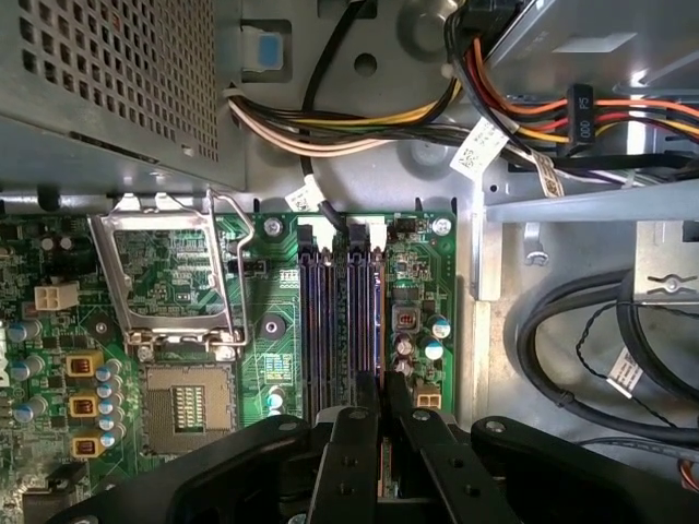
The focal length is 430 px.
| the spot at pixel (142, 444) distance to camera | 19.2 cm |
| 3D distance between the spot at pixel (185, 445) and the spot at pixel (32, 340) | 8.1 cm |
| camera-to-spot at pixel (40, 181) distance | 14.3 cm |
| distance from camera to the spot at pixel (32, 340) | 18.7 cm |
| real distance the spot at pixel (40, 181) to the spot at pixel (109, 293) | 5.8 cm |
